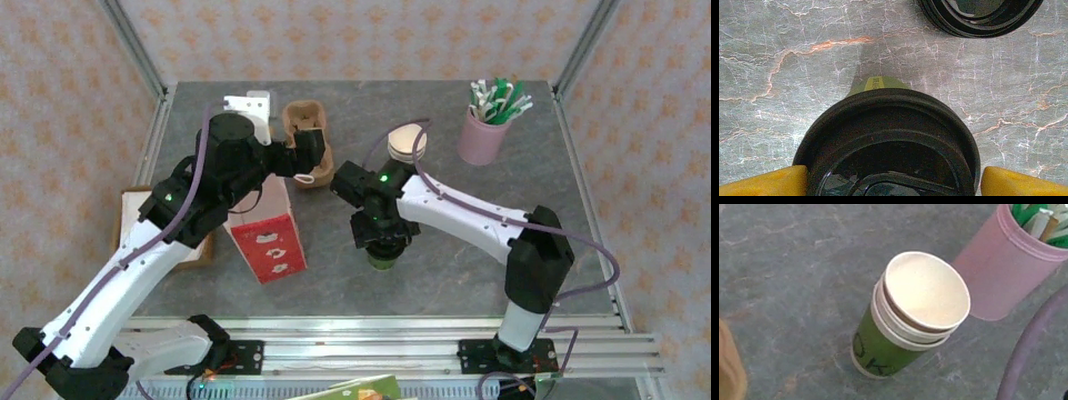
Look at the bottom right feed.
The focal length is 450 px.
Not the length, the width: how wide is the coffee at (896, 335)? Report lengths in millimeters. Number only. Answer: 78
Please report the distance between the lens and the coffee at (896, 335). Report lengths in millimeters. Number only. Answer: 423
